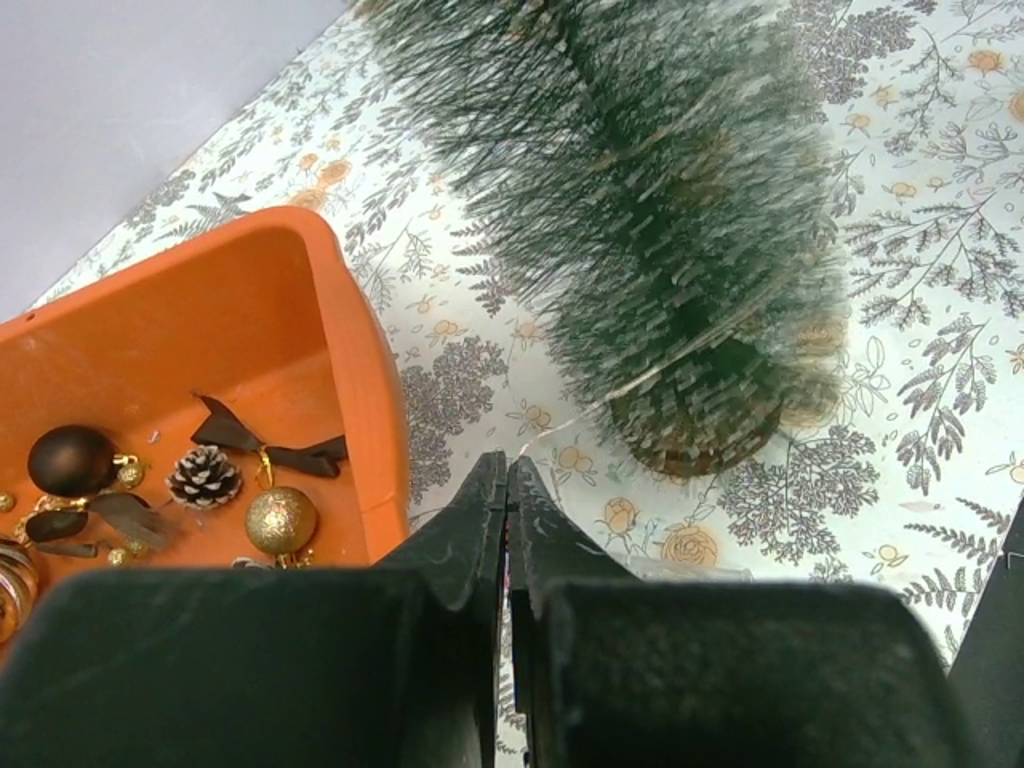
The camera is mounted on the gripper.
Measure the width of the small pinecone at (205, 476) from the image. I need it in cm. Looks like 3.5 centimeters.
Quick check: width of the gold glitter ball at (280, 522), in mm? roughly 37 millimeters
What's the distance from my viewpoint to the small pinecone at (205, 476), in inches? Maybe 14.1 inches.
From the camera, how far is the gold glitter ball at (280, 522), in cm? Its depth is about 33.6 centimeters.
